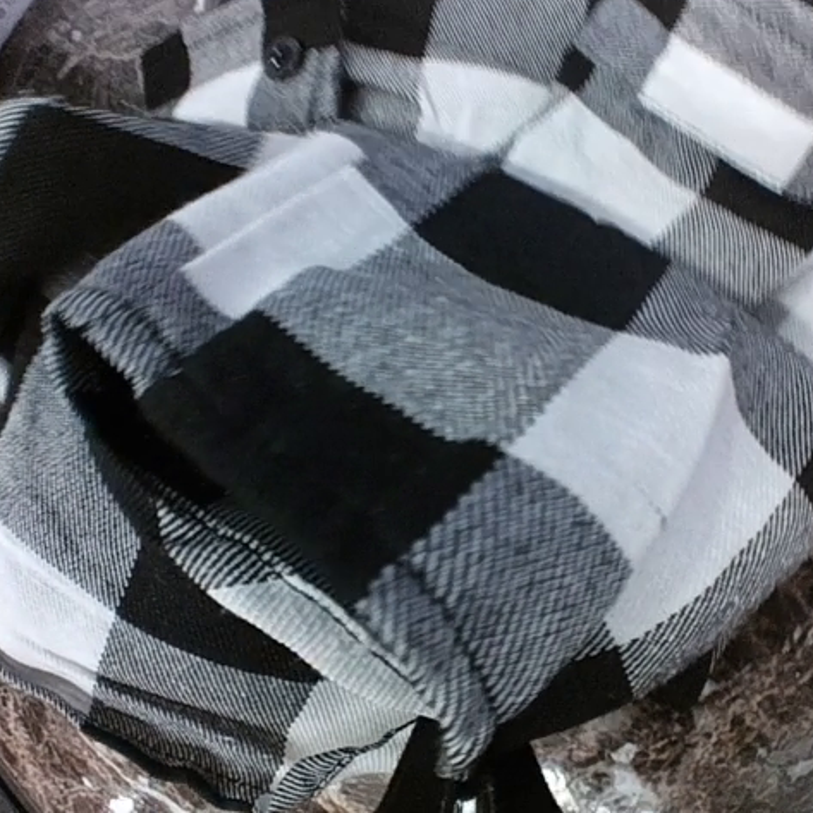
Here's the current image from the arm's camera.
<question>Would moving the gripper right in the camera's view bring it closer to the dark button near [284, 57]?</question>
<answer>no</answer>
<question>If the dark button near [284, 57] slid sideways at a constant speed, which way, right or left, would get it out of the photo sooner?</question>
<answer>left</answer>
